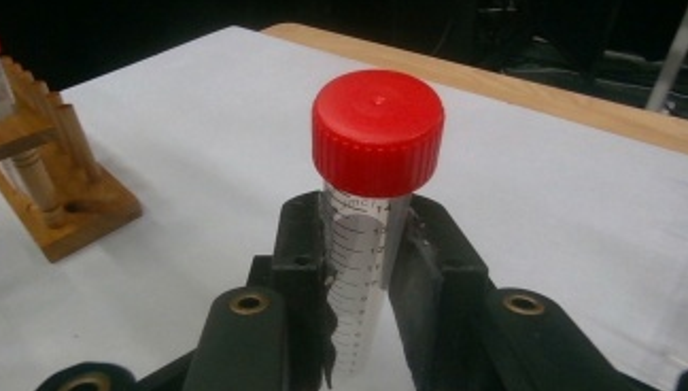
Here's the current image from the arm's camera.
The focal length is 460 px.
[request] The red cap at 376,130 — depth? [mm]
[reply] 58 mm
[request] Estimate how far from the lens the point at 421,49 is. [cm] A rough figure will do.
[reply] 160 cm
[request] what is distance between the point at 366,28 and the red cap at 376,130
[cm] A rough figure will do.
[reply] 167 cm
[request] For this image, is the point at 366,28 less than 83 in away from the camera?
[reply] yes
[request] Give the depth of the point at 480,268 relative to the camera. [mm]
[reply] 71 mm
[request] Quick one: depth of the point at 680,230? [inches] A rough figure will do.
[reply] 11 in
